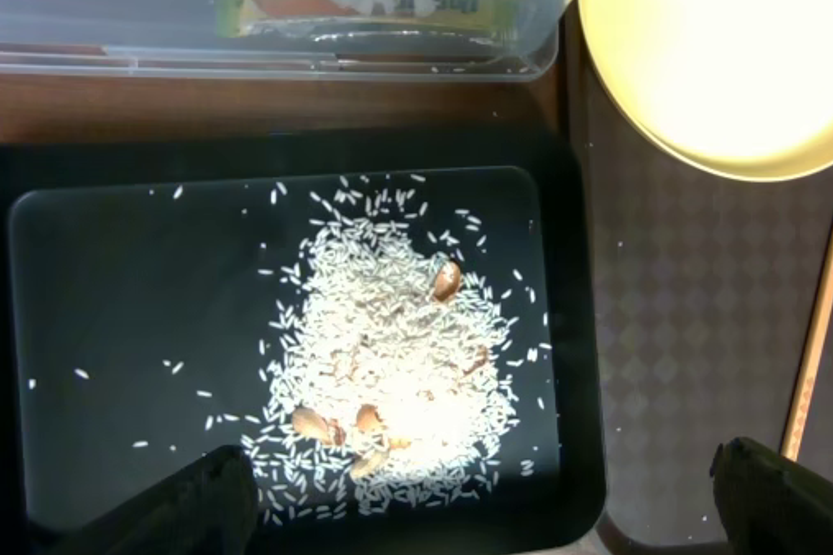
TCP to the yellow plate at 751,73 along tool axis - 0.238 metres
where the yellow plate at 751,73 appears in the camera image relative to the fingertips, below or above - above
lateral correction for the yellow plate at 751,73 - right
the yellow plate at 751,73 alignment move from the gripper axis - right 0.147 metres, up 0.047 metres
